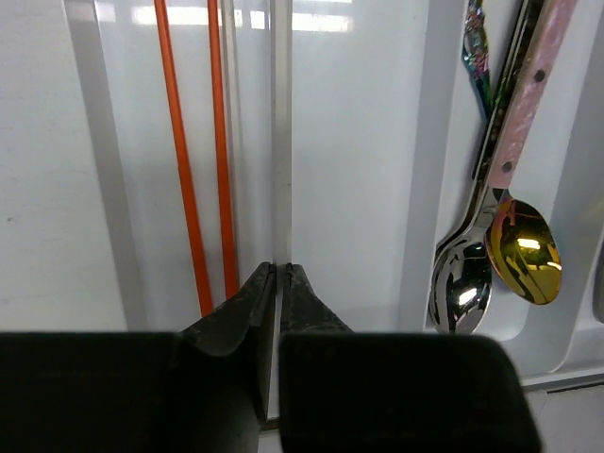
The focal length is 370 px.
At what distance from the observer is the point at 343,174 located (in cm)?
20.6

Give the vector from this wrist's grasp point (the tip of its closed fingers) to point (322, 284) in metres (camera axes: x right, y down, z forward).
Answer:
(0.022, 0.017, 0.078)

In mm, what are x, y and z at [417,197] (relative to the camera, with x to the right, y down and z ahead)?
(72, -19, 216)

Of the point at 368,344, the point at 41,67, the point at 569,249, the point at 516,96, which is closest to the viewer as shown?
the point at 368,344

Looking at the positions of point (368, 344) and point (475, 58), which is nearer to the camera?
point (368, 344)

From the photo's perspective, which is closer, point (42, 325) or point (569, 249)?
point (42, 325)

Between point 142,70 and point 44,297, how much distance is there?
13.4 centimetres

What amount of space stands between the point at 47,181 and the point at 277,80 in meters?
0.12

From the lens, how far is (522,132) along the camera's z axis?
0.19 m

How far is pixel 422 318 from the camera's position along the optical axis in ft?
0.74

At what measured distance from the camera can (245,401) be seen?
6.7 cm

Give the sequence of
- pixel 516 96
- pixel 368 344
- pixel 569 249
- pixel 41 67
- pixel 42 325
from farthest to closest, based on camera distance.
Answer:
pixel 569 249, pixel 42 325, pixel 516 96, pixel 41 67, pixel 368 344

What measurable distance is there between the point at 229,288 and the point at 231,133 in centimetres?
8.7

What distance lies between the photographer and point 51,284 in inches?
7.87

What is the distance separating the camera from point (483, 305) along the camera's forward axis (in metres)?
0.22

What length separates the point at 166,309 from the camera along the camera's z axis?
8.47 inches

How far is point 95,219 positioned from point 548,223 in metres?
0.28

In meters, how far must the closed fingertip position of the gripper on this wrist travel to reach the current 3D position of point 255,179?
0.07

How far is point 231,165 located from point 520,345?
236 millimetres

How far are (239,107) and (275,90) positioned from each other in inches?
0.78

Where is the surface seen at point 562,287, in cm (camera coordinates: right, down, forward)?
(17.5, 3.7, 24.0)

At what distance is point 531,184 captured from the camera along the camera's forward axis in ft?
0.75

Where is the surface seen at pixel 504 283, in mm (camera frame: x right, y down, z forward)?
(142, 36, 250)

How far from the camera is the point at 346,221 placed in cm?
21.7

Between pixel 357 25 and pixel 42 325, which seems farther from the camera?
pixel 42 325

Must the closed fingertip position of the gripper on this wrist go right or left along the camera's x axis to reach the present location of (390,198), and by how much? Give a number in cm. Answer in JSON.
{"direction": "right", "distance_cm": 6.1}

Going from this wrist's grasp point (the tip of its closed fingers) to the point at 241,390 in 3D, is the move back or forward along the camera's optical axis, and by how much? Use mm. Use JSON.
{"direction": "back", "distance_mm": 87}
